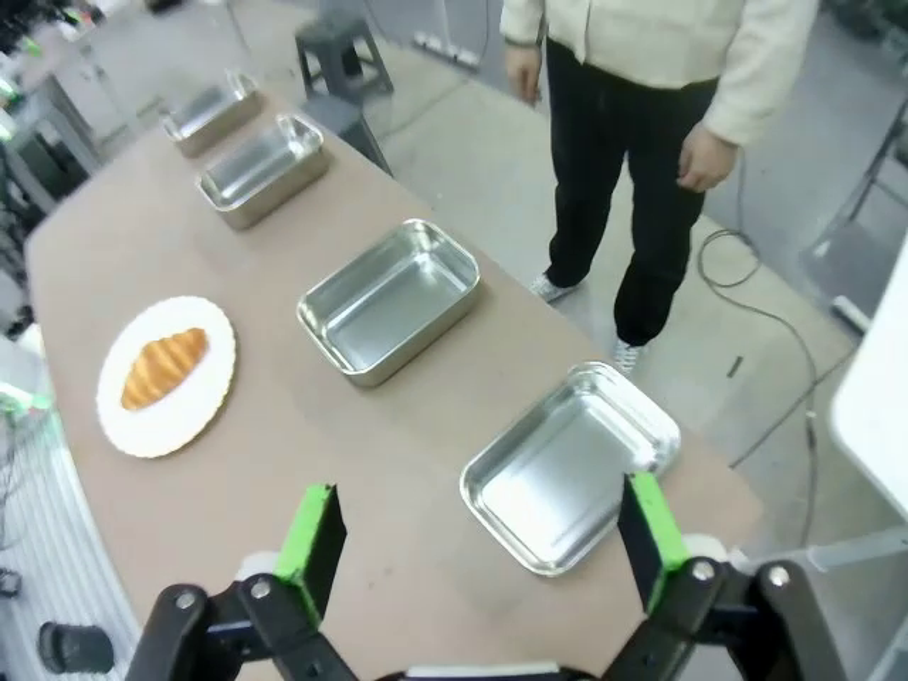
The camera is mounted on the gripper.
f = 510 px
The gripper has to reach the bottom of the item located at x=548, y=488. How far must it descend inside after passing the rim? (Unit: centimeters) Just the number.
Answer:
5.1
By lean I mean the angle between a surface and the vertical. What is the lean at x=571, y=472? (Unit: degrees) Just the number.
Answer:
89
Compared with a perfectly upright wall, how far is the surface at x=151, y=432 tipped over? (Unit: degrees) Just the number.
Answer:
83
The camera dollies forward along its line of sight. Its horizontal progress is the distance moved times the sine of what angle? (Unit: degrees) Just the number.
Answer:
29
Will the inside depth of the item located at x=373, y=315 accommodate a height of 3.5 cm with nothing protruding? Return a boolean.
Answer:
true
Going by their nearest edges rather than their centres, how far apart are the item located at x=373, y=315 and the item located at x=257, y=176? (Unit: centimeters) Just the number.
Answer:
19.4
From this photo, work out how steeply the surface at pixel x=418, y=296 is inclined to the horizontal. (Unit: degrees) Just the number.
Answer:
1
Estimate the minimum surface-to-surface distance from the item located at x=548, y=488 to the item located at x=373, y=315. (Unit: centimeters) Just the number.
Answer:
12.5
